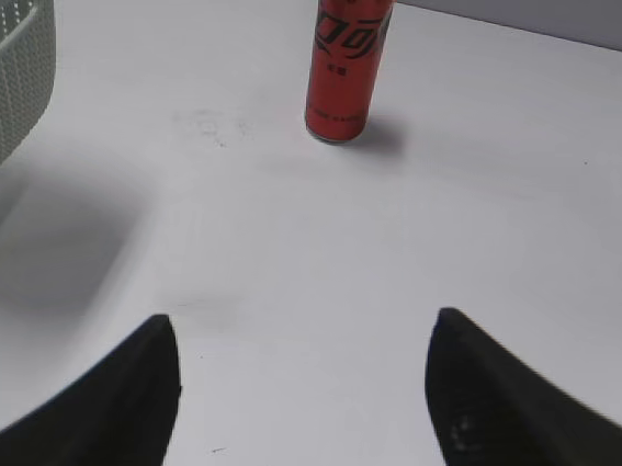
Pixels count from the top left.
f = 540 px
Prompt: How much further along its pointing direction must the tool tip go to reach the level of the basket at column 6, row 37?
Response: About 0.197 m along the axis.

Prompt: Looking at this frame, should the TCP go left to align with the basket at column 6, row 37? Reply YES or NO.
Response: YES.

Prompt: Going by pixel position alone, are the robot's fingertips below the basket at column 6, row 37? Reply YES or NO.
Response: YES.

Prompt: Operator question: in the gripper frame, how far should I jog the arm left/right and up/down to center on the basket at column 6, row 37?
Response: Go 0.148 m to the left and 0.054 m up.

